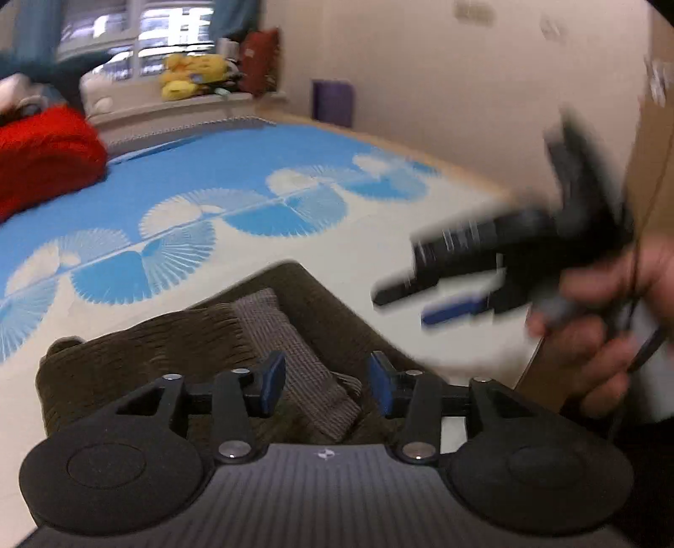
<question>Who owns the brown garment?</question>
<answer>Can't tell from the photo</answer>
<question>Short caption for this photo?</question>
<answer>Brown pants on a bed before a gripper</answer>
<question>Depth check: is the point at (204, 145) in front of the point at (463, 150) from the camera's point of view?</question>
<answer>Yes</answer>
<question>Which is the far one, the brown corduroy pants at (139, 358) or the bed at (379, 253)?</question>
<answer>bed</answer>
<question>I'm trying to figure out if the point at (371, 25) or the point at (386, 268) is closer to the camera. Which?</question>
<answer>point at (386, 268)</answer>
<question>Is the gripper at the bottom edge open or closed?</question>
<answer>The gripper is open.</answer>
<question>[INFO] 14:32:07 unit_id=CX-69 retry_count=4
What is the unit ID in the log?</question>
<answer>CX-69</answer>
